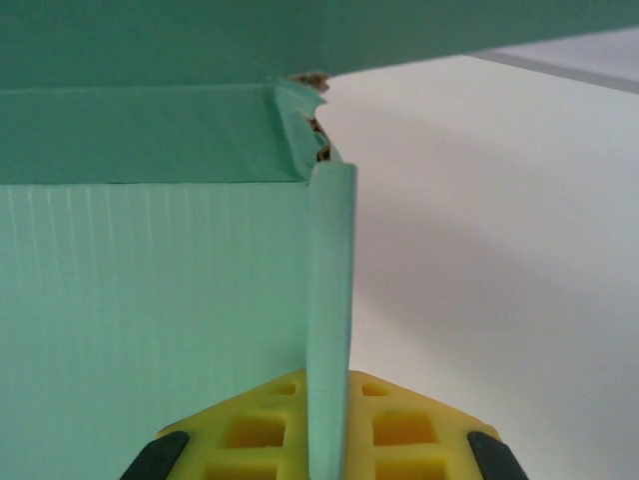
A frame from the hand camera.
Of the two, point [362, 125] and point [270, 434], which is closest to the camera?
point [270, 434]
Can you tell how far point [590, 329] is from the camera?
about 10.4 inches
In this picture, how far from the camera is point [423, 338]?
about 11.7 inches
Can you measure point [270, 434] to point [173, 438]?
about 0.7 inches
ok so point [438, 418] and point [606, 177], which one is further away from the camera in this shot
point [606, 177]
